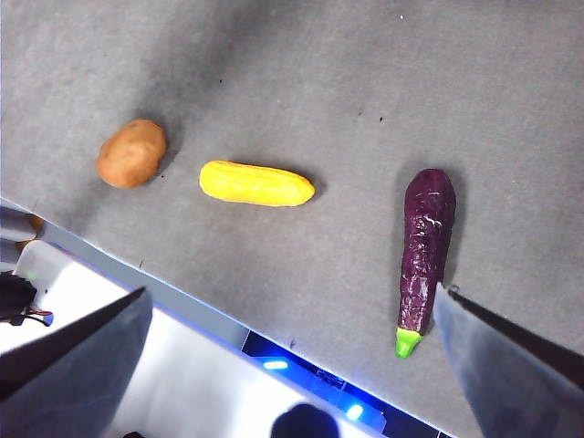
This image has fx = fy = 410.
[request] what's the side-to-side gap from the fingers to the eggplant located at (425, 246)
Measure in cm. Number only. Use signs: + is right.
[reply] 10.8
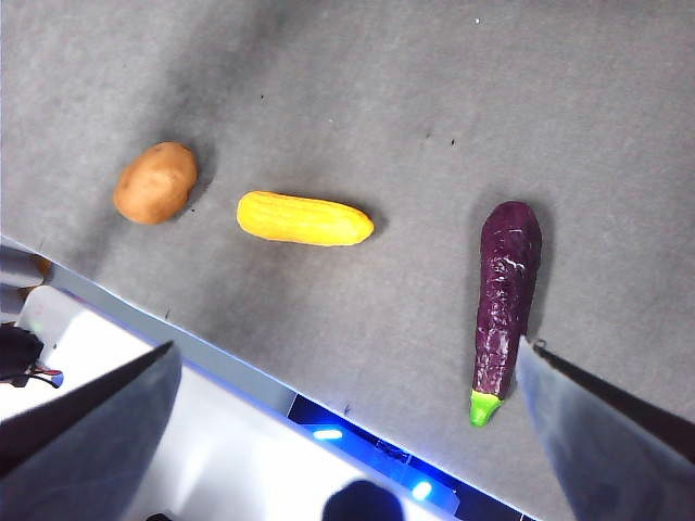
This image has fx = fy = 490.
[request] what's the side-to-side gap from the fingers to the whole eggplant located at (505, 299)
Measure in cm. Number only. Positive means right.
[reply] 10.7
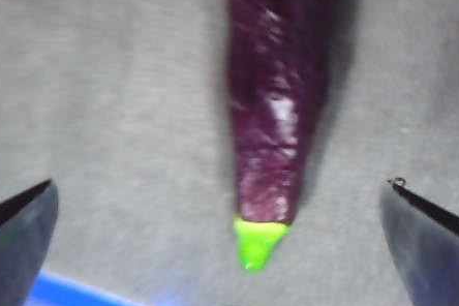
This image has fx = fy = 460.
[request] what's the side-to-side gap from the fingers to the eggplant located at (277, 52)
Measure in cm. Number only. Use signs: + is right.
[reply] 1.7
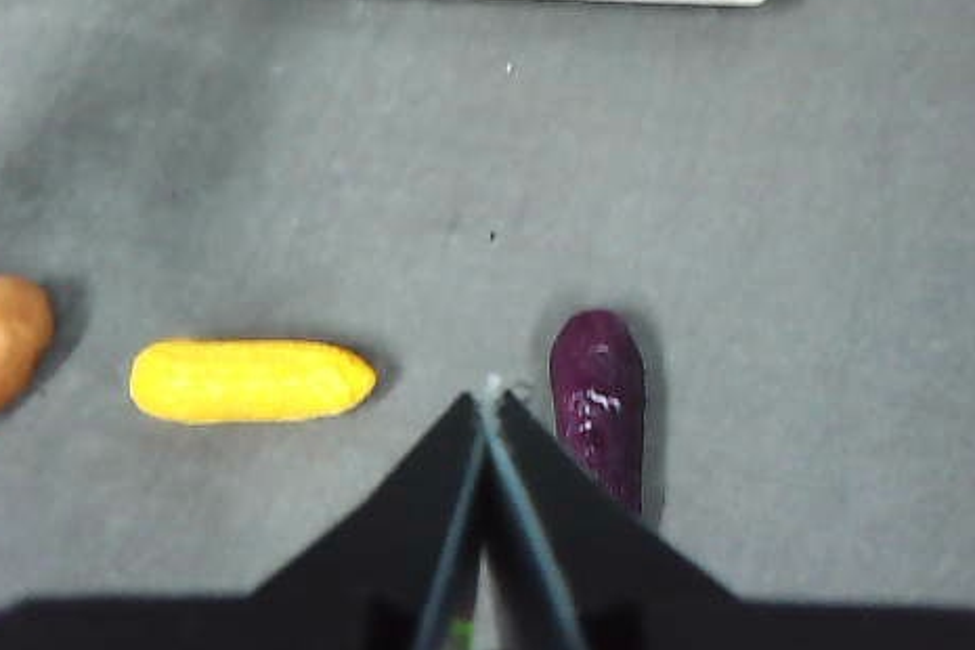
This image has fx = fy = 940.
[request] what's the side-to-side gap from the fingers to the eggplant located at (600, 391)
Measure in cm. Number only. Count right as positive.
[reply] 5.0
